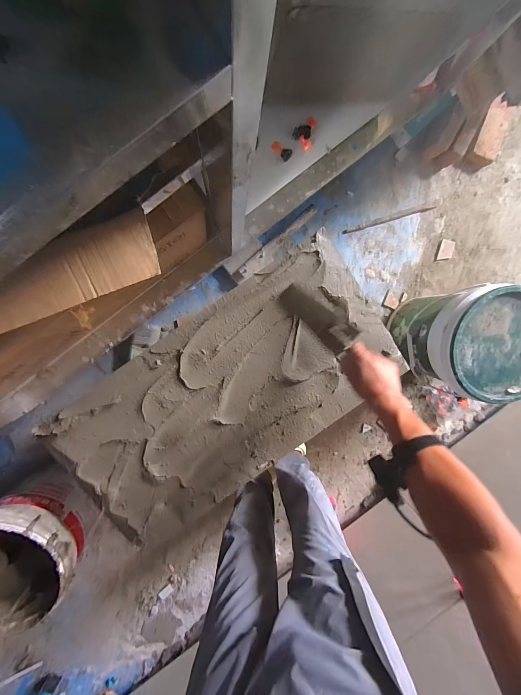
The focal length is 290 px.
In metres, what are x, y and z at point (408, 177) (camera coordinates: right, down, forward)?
(0.514, -0.589, 1.014)

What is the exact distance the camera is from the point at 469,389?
75.6 cm

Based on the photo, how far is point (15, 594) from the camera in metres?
0.90

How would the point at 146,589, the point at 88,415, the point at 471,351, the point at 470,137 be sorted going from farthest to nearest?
the point at 146,589, the point at 470,137, the point at 471,351, the point at 88,415

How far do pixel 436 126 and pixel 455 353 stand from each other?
74.2 centimetres

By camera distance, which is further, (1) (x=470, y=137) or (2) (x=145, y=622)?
(2) (x=145, y=622)

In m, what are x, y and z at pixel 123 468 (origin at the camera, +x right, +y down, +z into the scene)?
(-0.325, 0.287, 0.689)

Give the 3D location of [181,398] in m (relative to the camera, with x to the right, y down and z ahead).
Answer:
(-0.183, 0.118, 0.676)

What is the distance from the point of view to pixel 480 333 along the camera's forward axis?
2.482 ft

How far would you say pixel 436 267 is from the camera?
3.573ft

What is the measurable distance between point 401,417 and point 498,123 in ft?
3.77

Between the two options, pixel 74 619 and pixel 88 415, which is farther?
pixel 74 619

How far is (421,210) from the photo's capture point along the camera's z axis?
104.8cm

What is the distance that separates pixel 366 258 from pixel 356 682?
41.33 inches

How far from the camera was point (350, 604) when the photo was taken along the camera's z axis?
17.76 inches

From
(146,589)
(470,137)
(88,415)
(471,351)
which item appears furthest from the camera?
(146,589)

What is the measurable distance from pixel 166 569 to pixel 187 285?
1158 mm

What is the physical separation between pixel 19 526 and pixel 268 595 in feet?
2.17

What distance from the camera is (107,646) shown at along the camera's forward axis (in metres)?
1.23

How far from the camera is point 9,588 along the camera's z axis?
2.925 ft

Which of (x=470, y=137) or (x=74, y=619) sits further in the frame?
(x=74, y=619)

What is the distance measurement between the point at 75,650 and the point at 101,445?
1.24m

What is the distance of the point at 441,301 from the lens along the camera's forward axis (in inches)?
34.83
